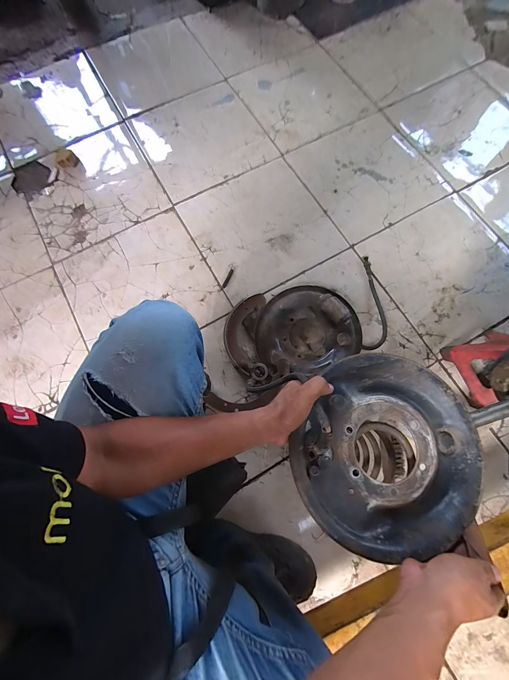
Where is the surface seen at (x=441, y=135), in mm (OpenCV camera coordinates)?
(624, -683, 925)

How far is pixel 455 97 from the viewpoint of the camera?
0.945 meters

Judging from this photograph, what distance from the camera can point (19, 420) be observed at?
25.0 centimetres

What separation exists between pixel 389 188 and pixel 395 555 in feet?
3.130

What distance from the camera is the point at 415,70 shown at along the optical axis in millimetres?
965

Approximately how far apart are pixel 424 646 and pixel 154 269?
880 mm

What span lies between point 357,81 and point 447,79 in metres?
0.317

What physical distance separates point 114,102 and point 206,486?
1.247 meters

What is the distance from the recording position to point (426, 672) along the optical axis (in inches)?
9.69

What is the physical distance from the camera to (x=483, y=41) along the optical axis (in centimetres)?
100.0

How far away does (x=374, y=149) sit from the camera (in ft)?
2.975

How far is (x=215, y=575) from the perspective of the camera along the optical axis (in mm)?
412

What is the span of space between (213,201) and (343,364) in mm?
713

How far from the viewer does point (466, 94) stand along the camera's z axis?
0.940 m

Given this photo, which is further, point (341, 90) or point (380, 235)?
point (341, 90)

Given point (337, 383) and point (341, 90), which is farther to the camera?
point (341, 90)

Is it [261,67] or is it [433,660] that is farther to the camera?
[261,67]

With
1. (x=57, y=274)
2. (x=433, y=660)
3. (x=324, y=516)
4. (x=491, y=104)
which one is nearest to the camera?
(x=433, y=660)

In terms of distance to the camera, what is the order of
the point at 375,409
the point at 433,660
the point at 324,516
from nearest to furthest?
the point at 433,660, the point at 324,516, the point at 375,409

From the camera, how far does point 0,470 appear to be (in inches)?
7.73

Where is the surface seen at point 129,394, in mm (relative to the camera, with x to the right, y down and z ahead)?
(-152, 67, 338)

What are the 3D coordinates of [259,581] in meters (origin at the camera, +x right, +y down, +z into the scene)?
(0.009, 0.408, 0.469)

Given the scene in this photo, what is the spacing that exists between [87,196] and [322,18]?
109.1 cm
